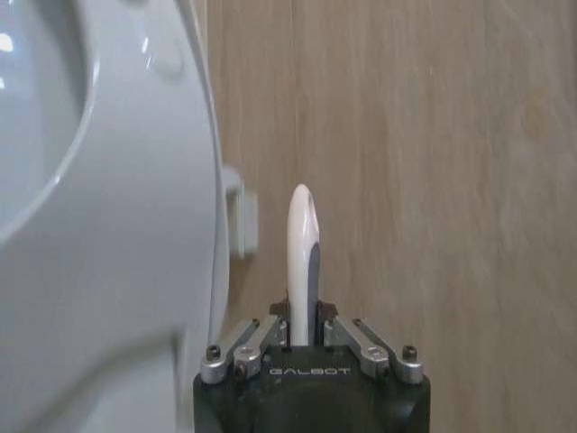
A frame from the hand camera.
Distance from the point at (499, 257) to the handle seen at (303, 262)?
Looks like 29.0 centimeters.
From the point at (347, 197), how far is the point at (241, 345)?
It comes to 36.6 centimeters.
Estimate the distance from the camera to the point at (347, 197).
The camera is 47.4 centimeters from the point at (347, 197).
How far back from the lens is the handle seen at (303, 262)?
That's 18.9 centimeters.
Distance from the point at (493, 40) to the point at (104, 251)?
Approximately 44.6 centimeters.
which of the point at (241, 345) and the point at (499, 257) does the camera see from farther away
That's the point at (499, 257).
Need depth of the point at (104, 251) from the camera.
Close to 15.6 centimeters.
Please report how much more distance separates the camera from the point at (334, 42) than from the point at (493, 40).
The point at (334, 42) is farther by 13.9 centimeters.
